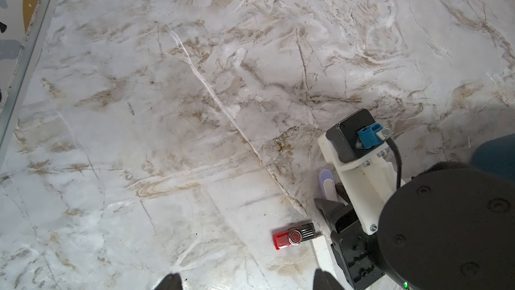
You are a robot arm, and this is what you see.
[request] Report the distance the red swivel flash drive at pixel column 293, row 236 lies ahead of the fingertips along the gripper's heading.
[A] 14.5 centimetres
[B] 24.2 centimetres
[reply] A
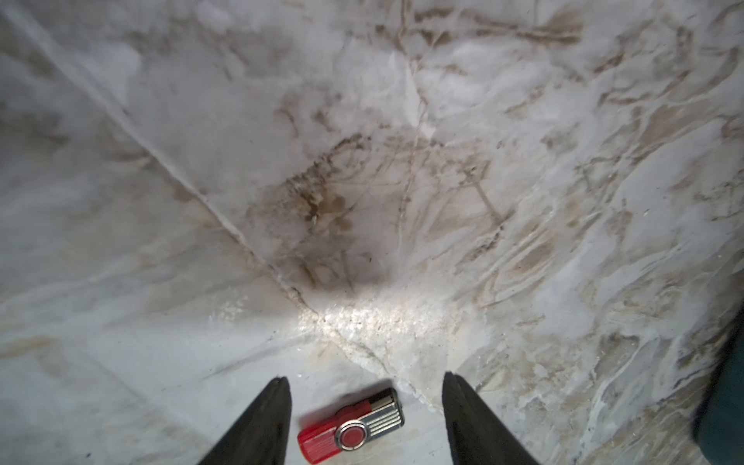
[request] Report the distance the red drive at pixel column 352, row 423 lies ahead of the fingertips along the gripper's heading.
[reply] 1.6 centimetres
